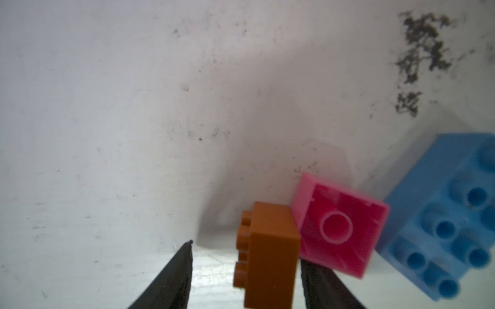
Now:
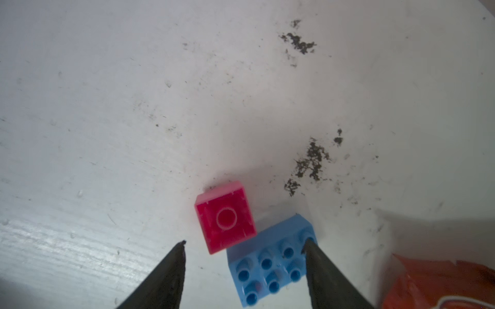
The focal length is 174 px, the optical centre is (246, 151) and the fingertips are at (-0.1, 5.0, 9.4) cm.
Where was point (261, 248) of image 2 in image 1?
[418, 211]
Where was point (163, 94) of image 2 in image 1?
[187, 102]
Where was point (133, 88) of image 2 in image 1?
[158, 118]
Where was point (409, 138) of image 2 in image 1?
out of view
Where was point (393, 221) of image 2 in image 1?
out of view
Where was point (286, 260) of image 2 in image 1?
[477, 209]
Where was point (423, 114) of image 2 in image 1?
out of view
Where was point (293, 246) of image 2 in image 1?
[481, 183]
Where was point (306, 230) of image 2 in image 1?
[487, 148]
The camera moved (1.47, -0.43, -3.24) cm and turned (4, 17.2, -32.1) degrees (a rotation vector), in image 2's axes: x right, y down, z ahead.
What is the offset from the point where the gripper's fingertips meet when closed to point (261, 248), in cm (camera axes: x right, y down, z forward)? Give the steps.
In image 1: (418, 211)
Lens distortion: small
Corrected for the turn = (418, 211) rotated by (-4, -17.2, 32.1) degrees = (294, 271)
Shift in x = 294 − 261 = 33 px
Pixels from centre = 294 − 246 = 48 px
Depth = (focal length × move right − pixels from centre × move ahead) ÷ shift = (174 × 1.47 − 48 × (-3.24)) ÷ 33 = (255.78 − (-155.52)) ÷ 33 = 411.3 ÷ 33 = 12.5 cm
Right of the camera ≈ 1.0 cm
Down from the camera ≈ 6.5 cm
Offset = (right, down, depth) − fingertips = (1.0, 6.5, 12.5) − (-0.1, 5.0, 9.4) = (1.1, 1.5, 3.1) cm
Would closing now pinch that exact spot? no
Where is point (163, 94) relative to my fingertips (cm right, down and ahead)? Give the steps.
In image 1: (187, 102)
Lens distortion: small, but non-square pixels can throw off triangulation
Depth by eye ≈ 12.0 cm
Right of the camera ≈ -5.8 cm
Down from the camera ≈ -3.6 cm
Offset = (right, down, depth) − fingertips = (-5.8, -3.6, 12.0) − (-0.1, 5.0, 9.4) = (-5.7, -8.6, 2.6) cm
Would closing now pinch that exact spot? no
